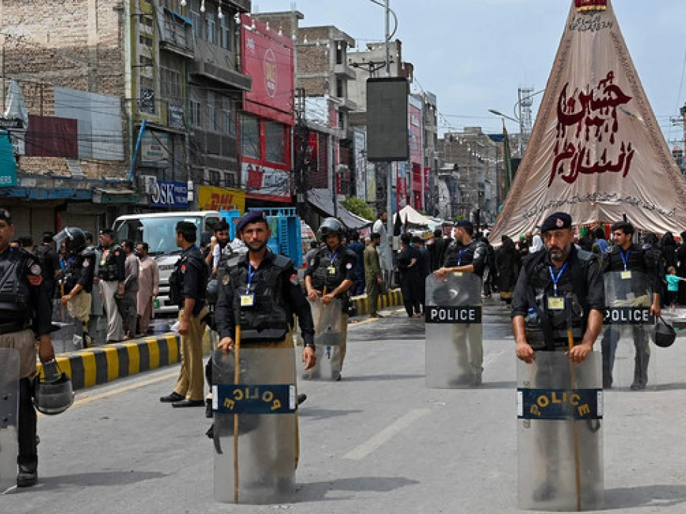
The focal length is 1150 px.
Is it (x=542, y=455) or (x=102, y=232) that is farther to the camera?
(x=102, y=232)

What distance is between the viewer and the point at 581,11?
20.0 m

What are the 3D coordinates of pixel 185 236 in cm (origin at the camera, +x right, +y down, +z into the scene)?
(-142, -18, 1034)

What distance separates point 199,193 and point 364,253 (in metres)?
20.9

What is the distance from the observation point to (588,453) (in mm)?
6035

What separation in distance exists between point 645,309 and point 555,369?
18.7ft

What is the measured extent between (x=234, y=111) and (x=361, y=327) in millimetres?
31021

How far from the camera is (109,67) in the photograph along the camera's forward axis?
41491 mm

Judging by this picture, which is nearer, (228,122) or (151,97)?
(151,97)

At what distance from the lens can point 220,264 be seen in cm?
721

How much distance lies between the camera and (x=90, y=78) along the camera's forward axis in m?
41.6

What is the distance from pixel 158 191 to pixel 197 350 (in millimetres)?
31212

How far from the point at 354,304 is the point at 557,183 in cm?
644

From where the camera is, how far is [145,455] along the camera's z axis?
8173 mm

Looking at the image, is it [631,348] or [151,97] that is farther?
[151,97]

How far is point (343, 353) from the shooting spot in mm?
12703

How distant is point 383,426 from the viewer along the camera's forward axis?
922cm

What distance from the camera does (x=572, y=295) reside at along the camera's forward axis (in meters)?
6.54

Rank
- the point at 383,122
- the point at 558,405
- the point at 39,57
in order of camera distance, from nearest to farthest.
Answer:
the point at 558,405 < the point at 383,122 < the point at 39,57

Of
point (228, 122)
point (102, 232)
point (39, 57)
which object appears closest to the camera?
point (102, 232)

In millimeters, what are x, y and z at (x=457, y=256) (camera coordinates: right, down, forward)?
(1237, -4, 12375)

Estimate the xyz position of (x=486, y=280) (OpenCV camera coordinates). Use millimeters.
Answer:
(3891, 650, 31164)

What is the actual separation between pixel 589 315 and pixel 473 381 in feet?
17.2
